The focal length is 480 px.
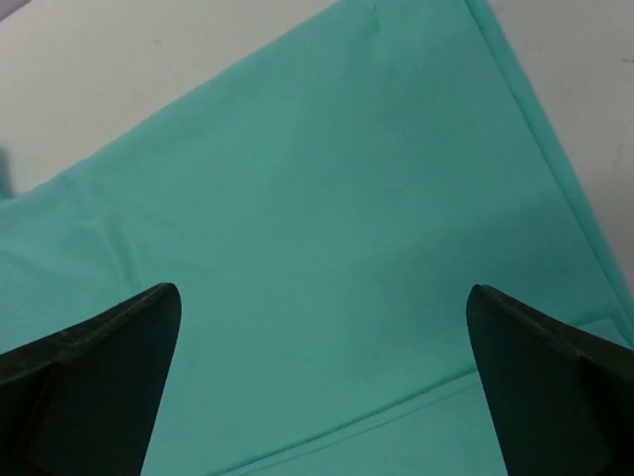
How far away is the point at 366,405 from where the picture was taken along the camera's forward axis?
0.918ft

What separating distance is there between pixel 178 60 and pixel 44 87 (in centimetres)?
12.4

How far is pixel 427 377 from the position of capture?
0.269m

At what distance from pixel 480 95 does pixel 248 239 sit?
16.3 cm

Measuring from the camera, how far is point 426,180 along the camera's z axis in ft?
0.889

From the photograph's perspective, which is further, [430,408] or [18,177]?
[18,177]

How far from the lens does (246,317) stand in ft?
1.005

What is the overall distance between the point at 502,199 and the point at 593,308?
0.233 feet

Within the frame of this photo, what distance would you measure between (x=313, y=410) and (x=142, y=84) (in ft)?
0.820

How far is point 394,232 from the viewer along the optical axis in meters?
0.276

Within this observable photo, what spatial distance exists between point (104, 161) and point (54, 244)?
0.076 m

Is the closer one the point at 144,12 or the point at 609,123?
the point at 609,123

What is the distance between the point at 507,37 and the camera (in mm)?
258

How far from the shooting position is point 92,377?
0.317ft

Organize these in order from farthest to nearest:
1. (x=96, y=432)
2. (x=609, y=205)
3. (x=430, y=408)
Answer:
(x=430, y=408) > (x=609, y=205) > (x=96, y=432)

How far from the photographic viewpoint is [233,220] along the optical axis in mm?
312

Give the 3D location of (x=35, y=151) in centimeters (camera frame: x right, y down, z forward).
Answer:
(-21.8, -6.7, 37.1)

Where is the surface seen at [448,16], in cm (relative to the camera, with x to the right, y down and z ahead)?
(7.5, -12.6, 26.8)

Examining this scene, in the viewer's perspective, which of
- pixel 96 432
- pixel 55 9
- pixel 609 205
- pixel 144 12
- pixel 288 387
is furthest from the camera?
pixel 55 9

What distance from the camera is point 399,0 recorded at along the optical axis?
10.93 inches

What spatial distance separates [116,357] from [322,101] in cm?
22.1

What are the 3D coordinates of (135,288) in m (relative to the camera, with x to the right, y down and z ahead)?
(-0.126, 0.035, 0.336)
